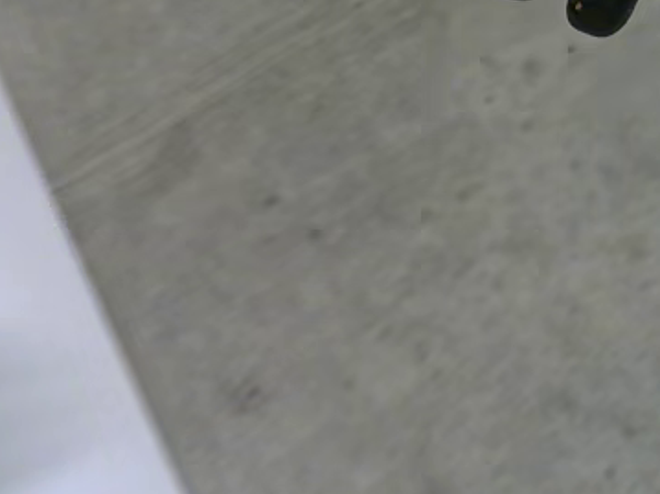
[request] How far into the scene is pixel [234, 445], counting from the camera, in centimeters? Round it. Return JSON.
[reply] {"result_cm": 51}
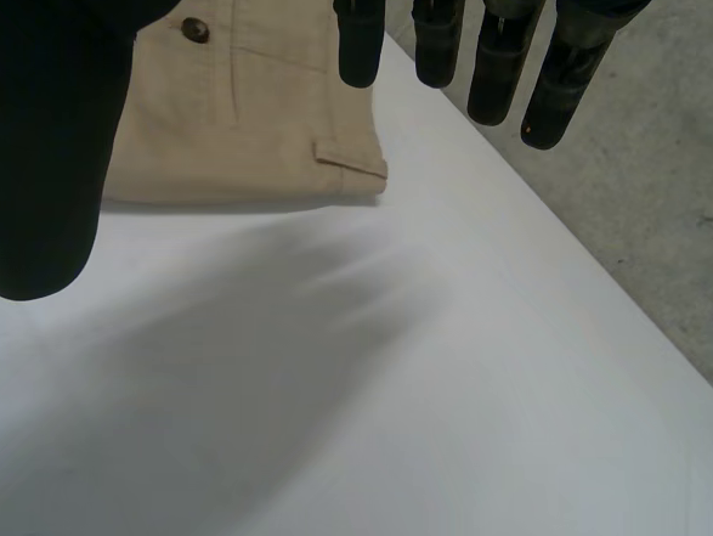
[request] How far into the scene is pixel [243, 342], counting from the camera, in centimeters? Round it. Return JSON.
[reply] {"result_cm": 19}
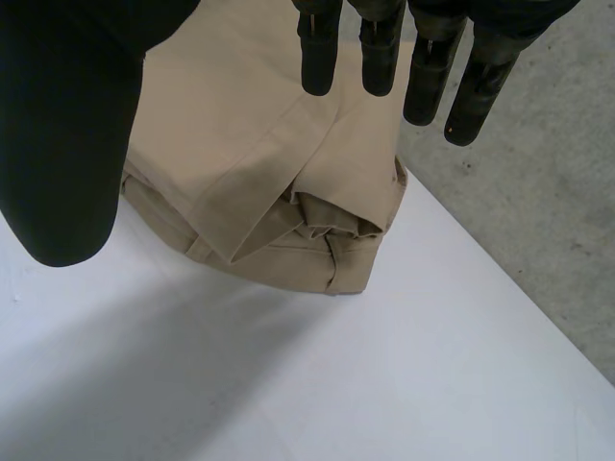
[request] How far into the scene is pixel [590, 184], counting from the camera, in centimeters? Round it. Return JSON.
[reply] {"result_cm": 54}
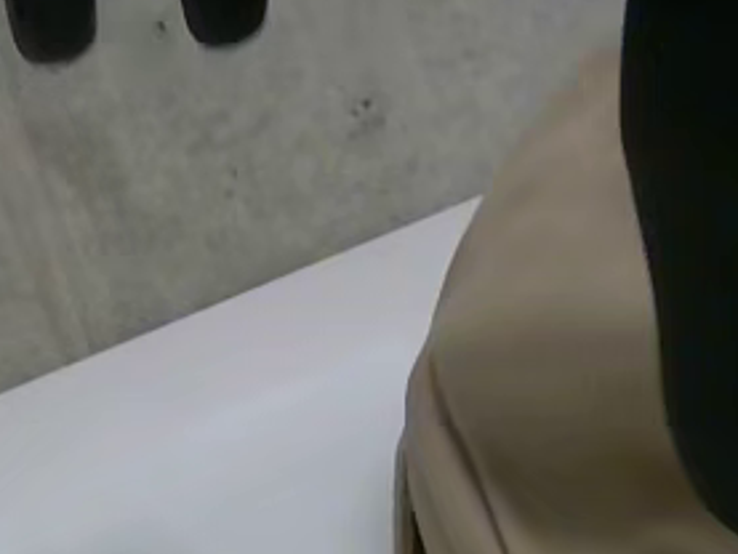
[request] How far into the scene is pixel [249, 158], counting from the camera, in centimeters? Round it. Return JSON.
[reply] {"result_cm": 60}
